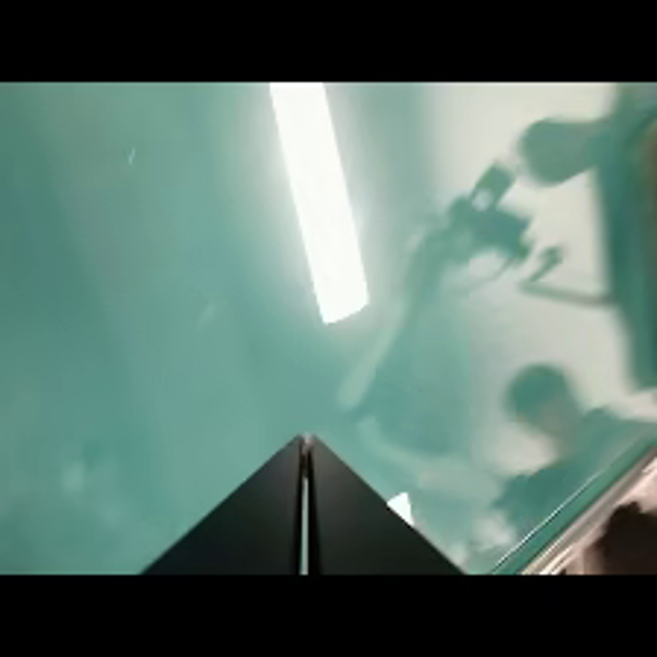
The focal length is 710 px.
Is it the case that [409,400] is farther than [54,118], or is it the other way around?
[409,400]

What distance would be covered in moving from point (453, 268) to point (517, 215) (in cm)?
8.1

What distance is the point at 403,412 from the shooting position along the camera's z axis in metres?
0.523

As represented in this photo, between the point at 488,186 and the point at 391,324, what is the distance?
133mm

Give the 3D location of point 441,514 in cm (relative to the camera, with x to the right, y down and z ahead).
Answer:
(11.1, 14.4, 57.8)

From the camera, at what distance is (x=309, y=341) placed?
17.90 inches

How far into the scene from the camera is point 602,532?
2.484ft

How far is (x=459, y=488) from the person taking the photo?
0.587m

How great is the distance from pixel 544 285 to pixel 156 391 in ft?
1.179

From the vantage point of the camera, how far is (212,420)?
42.0 cm

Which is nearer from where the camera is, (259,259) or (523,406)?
(259,259)

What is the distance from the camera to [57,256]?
1.135 ft

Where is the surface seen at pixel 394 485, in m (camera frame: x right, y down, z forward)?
(0.067, 0.110, 0.535)

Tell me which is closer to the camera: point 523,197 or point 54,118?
point 54,118

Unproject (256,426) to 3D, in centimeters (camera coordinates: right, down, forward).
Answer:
(-3.1, 5.4, 44.2)

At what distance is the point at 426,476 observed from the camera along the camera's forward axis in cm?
55.7

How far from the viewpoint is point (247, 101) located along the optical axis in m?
0.397

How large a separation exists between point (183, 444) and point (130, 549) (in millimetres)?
67

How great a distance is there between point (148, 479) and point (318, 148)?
221mm

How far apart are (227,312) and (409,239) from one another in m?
0.152

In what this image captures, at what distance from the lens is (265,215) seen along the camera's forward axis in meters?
0.415
